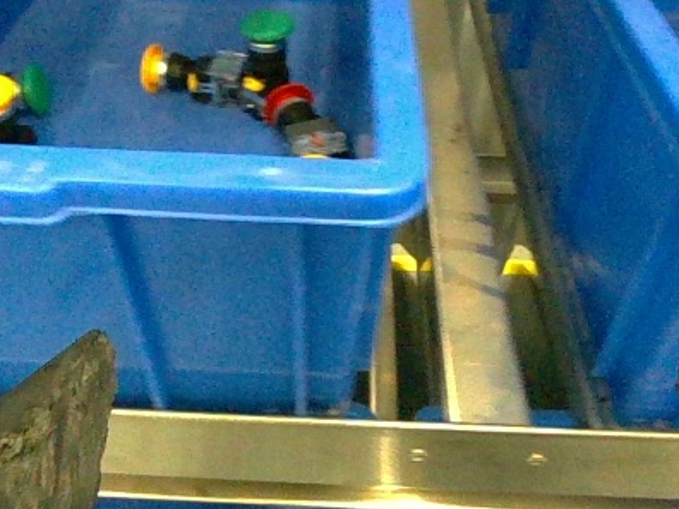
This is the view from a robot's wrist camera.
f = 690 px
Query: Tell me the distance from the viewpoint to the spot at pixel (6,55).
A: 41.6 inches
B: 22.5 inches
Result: B: 22.5 inches
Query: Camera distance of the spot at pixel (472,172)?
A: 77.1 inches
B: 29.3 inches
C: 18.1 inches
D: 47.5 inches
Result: C: 18.1 inches
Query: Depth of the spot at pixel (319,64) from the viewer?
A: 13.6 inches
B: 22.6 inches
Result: B: 22.6 inches
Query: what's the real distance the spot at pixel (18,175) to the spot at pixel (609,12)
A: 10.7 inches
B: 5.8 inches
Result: A: 10.7 inches
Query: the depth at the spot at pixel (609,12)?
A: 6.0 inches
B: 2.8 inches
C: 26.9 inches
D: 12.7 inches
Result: D: 12.7 inches
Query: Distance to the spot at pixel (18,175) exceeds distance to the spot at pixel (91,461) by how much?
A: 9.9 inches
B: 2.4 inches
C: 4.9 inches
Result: C: 4.9 inches
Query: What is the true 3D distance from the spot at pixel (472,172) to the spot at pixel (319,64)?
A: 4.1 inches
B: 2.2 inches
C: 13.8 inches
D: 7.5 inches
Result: D: 7.5 inches
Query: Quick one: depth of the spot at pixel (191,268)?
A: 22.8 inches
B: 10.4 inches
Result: B: 10.4 inches
